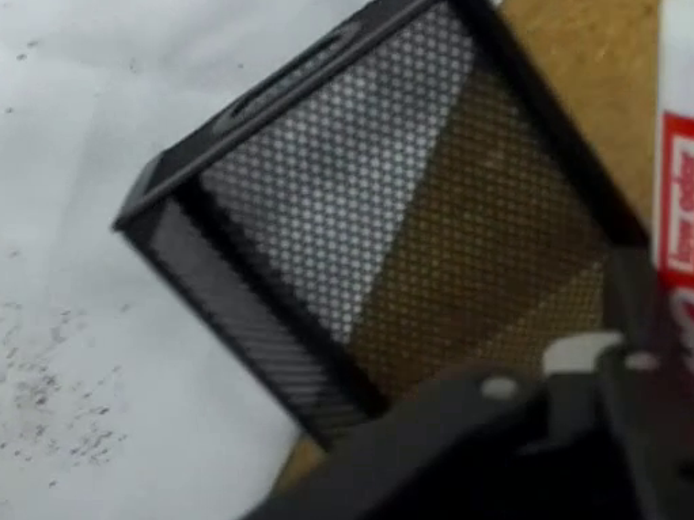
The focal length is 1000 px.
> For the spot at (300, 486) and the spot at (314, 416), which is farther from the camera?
spot at (314, 416)
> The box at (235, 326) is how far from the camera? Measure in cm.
27.9
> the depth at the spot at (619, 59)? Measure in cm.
27.7
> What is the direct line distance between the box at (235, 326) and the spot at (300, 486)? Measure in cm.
17.5
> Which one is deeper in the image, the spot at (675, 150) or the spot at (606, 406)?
spot at (675, 150)
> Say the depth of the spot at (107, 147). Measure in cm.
28.3
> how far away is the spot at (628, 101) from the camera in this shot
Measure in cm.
28.1
